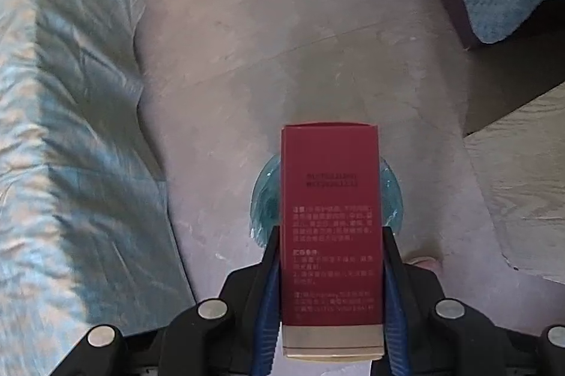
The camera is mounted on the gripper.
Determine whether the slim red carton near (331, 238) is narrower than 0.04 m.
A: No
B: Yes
B
